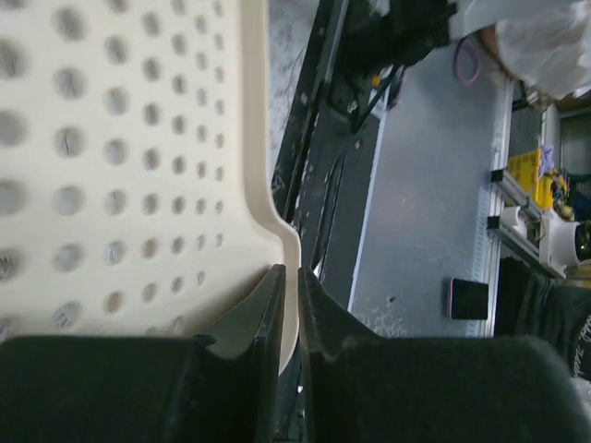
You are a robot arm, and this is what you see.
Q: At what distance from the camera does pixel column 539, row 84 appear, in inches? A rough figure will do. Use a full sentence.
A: Pixel column 539, row 84 lies at roughly 31 in from the camera.
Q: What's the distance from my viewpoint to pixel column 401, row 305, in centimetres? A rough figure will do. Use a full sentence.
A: From where the picture was taken, pixel column 401, row 305 is about 56 cm away.
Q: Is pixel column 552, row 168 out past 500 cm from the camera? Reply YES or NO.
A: NO
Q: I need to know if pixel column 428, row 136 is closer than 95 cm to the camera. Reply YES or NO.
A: YES
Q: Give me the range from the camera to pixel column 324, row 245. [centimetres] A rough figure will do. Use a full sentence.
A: The distance from the camera to pixel column 324, row 245 is 46 cm.
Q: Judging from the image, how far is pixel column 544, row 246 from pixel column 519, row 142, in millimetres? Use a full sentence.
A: The real-world distance between pixel column 544, row 246 and pixel column 519, row 142 is approximately 2818 mm.
